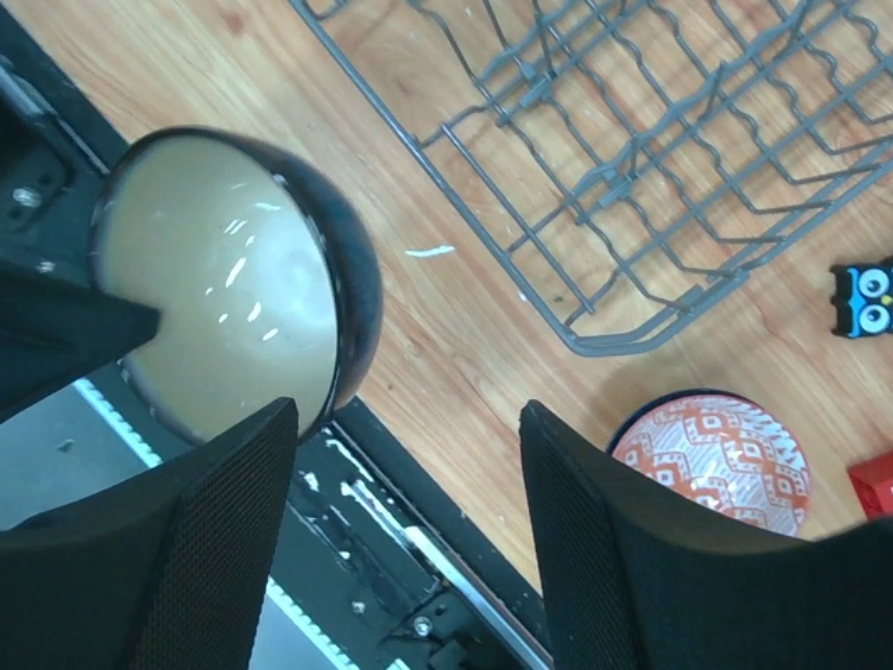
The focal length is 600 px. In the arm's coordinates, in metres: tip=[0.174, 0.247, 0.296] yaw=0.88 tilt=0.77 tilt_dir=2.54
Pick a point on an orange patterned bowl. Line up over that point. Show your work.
Orange patterned bowl: pixel (699, 440)
Spot straight below the gripper: (457, 319)
Gap right in the image ~ 0.163 m
Gap up in the image ~ -0.077 m
Image right, in the arm's axes = (cos(yaw), sin(yaw)) = (cos(0.88), sin(0.88)) = (0.637, 0.771)
Image up, in the arm's axes = (-sin(yaw), cos(yaw)) = (-0.771, 0.637)
Move = gap right * image right + gap up * image up = 0.163 * (0.637, 0.771) + (-0.077) * (-0.771, 0.637) = (0.163, 0.077) m
New position = tip + move = (0.174, 0.247) + (0.163, 0.077) = (0.337, 0.324) m
Length of the move = sqrt(0.163**2 + 0.077**2) = 0.180 m
Already lined up (within 0.02 m)? 0.180 >= 0.02, so no
